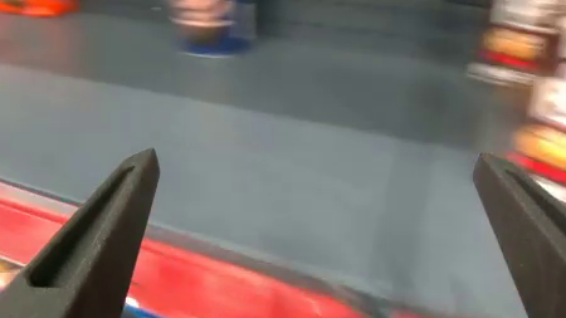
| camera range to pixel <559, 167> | 25.8 centimetres |
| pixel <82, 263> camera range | 8.0 centimetres |
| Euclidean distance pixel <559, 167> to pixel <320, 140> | 15.9 centimetres |
